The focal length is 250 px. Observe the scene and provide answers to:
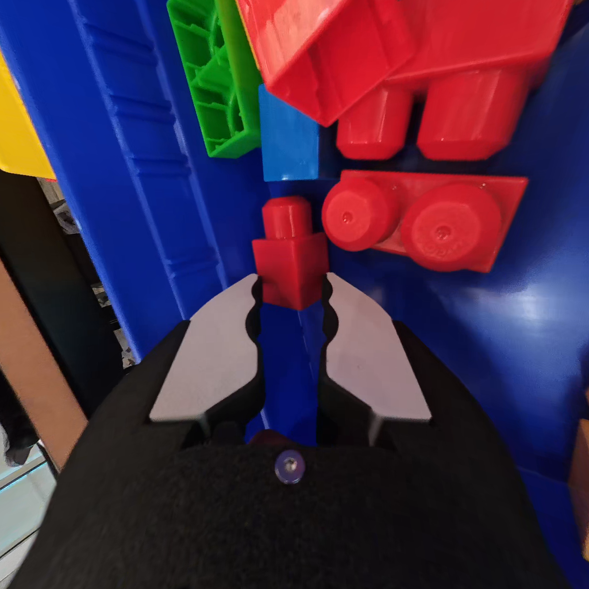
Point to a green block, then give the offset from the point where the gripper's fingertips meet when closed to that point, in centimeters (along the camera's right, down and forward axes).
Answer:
(217, 86), offset (-3.7, -9.4, -2.1)

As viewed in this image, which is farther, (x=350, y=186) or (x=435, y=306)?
(x=435, y=306)

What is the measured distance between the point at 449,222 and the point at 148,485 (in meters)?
0.096

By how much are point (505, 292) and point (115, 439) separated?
5.59 inches

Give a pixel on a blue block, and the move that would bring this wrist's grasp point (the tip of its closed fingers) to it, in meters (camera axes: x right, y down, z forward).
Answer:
(288, 140), offset (-0.001, -0.056, -0.038)

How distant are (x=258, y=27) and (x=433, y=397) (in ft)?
0.340

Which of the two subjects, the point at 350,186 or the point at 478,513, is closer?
the point at 478,513

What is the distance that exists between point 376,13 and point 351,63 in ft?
0.035

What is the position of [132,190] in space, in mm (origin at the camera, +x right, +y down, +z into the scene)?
(-72, -46, 110)

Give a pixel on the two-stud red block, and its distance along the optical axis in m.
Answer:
[420, 223], 0.078 m

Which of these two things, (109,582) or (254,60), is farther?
(254,60)

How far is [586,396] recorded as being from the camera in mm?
99

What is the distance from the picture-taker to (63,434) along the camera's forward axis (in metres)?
0.223

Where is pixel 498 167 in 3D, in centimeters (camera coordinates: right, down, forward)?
(7.6, -4.7, 9.2)

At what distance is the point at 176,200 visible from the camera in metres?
0.122

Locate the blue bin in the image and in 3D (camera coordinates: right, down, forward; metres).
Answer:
(133, 165), at (-0.070, -0.056, 0.108)

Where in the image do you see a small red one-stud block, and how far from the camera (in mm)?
(288, 274), 126 mm

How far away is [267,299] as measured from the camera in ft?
0.473

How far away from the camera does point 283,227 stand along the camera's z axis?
0.404 ft

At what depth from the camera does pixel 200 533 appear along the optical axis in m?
0.041

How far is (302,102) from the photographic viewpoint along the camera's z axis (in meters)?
0.073

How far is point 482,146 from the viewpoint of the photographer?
7.1cm
